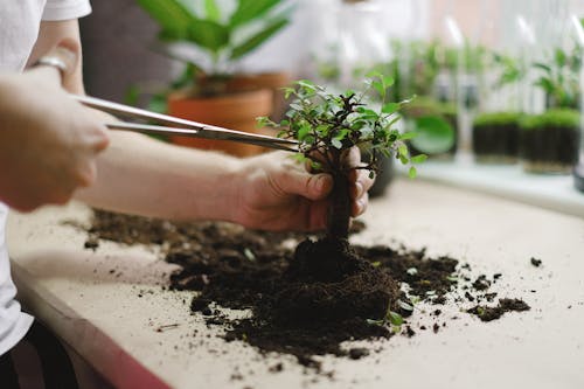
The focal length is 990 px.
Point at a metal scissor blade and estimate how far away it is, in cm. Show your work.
Pixel: (180, 125)
Edges: (70, 95), (297, 148)
Size in the image = sqrt((297 - 70)^2 + (148 - 95)^2) = 233 px
Real size ≈ 22.1 cm
Depth = focal length * real size / size in the image = 990 * 22.1 / 233 = 93.9 cm
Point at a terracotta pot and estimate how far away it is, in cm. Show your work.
Pixel: (223, 117)
Edges: (168, 112), (269, 113)
Size in the image = sqrt((269 - 168)^2 + (113 - 112)^2) = 101 px
Real size ≈ 14.3 cm
Depth = focal length * real size / size in the image = 990 * 14.3 / 101 = 140.2 cm
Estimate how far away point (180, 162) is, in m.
1.11
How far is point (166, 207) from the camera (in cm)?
111.4
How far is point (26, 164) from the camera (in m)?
0.79
